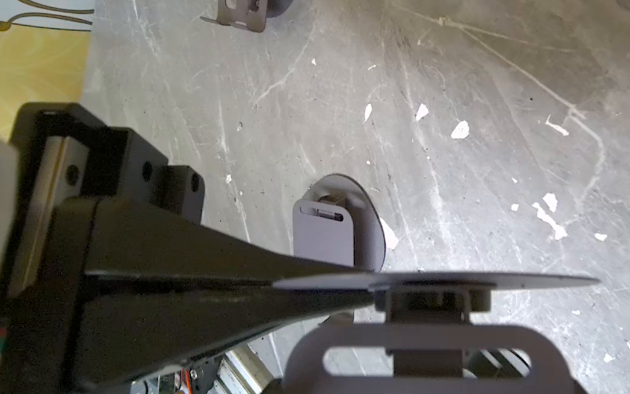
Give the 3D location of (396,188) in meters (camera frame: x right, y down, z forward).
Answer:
(0.058, -0.005, 0.272)

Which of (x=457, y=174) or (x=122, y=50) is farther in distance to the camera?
(x=122, y=50)

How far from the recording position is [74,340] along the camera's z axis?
117mm

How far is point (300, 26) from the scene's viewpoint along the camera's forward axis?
308 millimetres

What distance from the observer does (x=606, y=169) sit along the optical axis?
0.181m

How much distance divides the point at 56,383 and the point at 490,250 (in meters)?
0.203

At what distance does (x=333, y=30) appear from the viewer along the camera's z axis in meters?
0.289

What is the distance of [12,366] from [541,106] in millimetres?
223

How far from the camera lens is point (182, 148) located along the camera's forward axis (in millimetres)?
437

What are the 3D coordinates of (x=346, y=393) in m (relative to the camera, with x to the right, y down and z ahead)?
(0.007, 0.034, 0.078)

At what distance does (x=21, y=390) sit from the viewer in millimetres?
116

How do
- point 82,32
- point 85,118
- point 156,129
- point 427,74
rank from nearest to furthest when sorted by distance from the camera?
point 85,118 → point 427,74 → point 156,129 → point 82,32

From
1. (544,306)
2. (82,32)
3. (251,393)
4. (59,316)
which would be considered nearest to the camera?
(59,316)

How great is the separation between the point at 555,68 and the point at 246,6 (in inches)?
8.91

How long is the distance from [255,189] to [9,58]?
15.32 inches

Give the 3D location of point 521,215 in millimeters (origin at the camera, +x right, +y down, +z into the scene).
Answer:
(120, 10, 216)

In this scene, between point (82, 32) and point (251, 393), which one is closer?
point (251, 393)

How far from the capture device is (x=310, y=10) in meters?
0.300

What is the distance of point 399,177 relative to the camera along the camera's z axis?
0.883 ft

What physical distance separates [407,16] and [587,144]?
0.131 metres

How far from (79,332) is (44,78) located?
1.913 ft

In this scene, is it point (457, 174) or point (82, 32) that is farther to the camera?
point (82, 32)

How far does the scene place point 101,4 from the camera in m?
0.501
